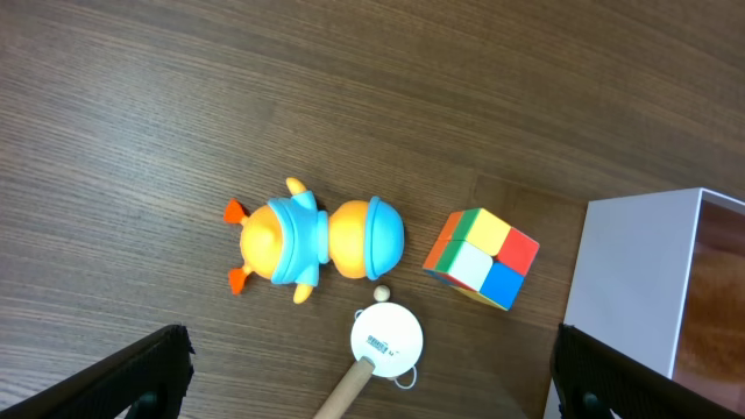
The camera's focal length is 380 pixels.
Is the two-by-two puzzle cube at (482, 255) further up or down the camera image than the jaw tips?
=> The two-by-two puzzle cube at (482, 255) is further up in the camera image.
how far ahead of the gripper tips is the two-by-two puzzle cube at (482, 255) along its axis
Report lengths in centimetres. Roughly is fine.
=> Approximately 13 centimetres.
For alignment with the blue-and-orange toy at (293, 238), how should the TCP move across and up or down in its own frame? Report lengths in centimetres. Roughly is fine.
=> Go 5 centimetres left and 4 centimetres down.
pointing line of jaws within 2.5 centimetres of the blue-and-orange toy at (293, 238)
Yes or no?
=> no
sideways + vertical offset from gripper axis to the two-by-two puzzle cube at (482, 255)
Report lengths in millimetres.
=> Go 71 millimetres right and 61 millimetres down.
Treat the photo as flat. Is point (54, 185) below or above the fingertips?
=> Point (54, 185) appears above the fingertips in the photo.
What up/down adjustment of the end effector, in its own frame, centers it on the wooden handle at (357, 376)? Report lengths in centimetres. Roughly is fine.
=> You'd move 14 centimetres down.
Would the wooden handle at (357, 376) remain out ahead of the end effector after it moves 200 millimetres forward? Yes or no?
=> no
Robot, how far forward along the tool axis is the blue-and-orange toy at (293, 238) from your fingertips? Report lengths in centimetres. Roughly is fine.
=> 12 centimetres.
